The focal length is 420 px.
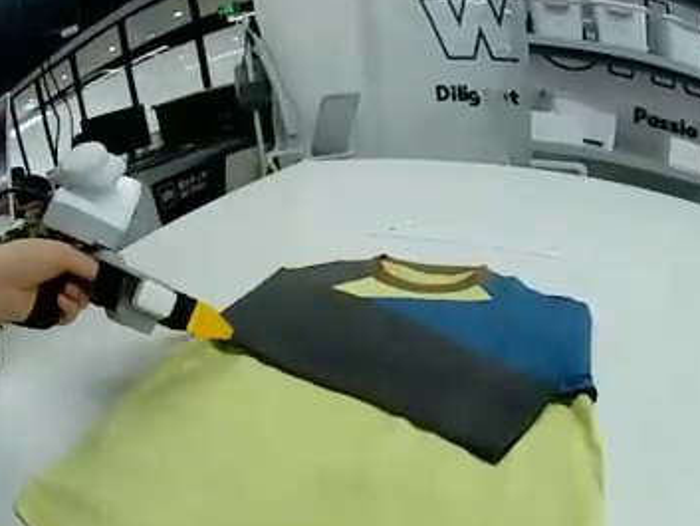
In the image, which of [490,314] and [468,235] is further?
[468,235]

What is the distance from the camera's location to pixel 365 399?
0.28 meters

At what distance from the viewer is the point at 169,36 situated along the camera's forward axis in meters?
3.40

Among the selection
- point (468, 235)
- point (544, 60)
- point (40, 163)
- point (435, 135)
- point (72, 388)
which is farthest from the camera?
point (40, 163)

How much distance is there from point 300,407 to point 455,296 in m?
0.20

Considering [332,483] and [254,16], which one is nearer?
[332,483]

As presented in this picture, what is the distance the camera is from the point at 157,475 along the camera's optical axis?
22.3 cm

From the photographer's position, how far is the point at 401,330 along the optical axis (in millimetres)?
352

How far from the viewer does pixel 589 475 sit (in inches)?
7.79

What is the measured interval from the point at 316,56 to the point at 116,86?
2.74m

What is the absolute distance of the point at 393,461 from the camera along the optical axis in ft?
0.75

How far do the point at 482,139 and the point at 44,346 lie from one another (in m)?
2.61

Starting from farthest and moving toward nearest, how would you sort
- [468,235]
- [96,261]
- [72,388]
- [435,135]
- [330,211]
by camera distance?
[435,135] → [330,211] → [468,235] → [72,388] → [96,261]

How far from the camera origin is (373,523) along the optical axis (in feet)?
0.62

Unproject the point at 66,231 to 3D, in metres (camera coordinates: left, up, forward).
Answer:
(0.217, 0.037, 0.273)

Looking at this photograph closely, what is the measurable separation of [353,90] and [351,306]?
90.87 inches

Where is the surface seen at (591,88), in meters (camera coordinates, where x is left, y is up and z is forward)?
(-1.480, 1.161, 2.117)

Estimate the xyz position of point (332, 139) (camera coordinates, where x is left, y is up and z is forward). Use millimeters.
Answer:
(86, 698, 2288)

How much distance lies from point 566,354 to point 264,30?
2.73 meters

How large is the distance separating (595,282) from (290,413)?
0.37 metres

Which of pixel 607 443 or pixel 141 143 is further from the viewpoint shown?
pixel 141 143

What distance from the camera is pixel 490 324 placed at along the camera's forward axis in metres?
0.35

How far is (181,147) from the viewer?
253.5 cm
